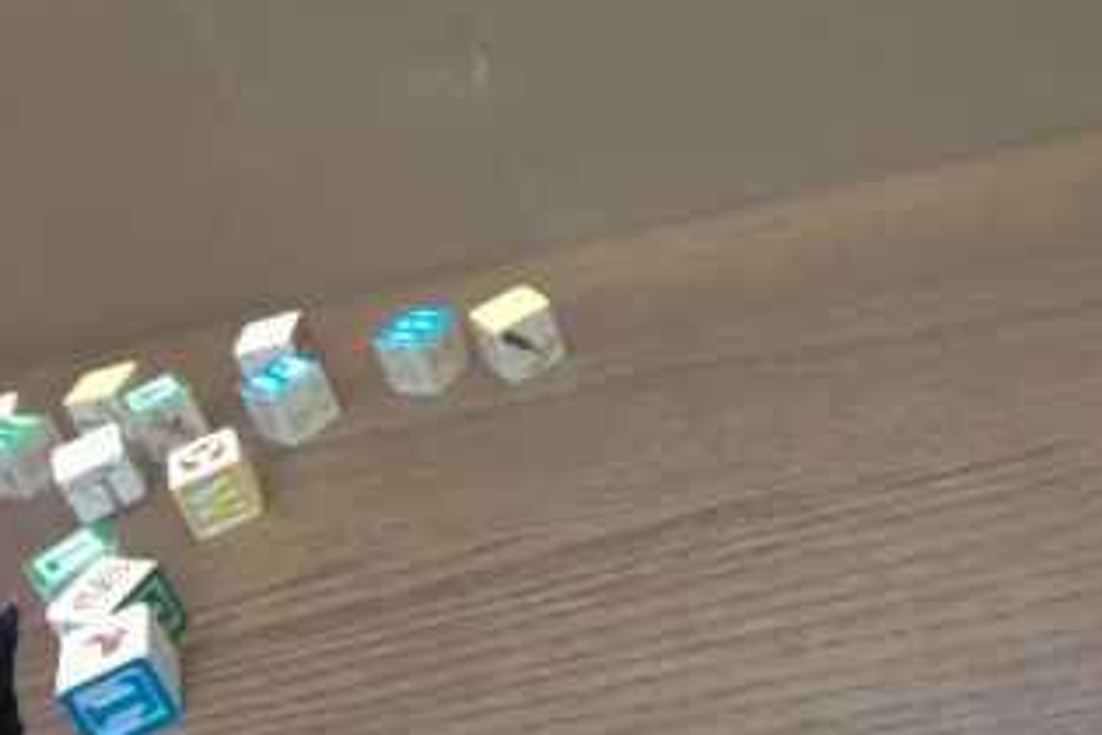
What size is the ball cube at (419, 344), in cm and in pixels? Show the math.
True span ≈ 4.2 cm
Endpoints: (406, 308), (436, 390)
Span in the image = √((436 − 406)² + (390 − 308)²) = 87 px
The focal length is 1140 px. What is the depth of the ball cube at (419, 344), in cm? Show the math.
Depth = focal length × true span / span in the image = 1140 × 4.2 / 87 = 55.0 cm
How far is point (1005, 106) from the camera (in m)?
0.59
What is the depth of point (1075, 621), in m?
0.32
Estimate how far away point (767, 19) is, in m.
0.59
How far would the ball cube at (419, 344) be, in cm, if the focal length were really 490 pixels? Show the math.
Depth = focal length × true span / span in the image = 490 × 4.2 / 87 = 23.7 cm
